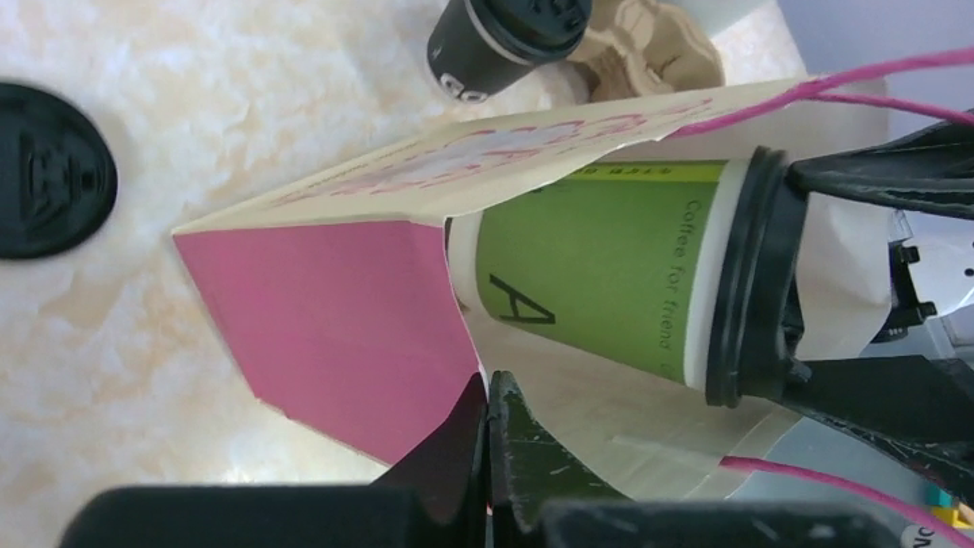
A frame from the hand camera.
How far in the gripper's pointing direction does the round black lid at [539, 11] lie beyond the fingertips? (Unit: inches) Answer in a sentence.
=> Only counting the approach direction, the round black lid at [539, 11] is forward of the fingertip plane by 11.6 inches.
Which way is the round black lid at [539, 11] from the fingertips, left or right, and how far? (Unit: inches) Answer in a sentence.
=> The left-right offset of the round black lid at [539, 11] with respect to the end effector is 1.2 inches to the right.
